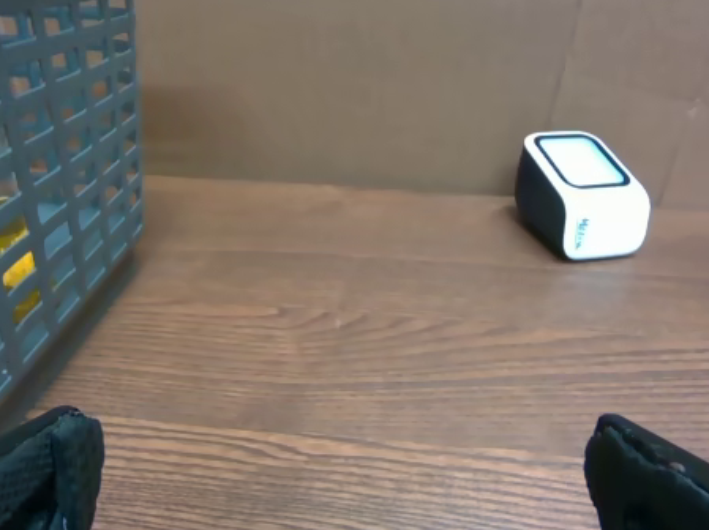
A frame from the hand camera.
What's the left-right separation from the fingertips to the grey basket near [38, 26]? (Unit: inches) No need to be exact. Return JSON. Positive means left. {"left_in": 6}
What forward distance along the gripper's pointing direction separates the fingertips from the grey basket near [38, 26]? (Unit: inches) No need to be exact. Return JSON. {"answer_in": 8}
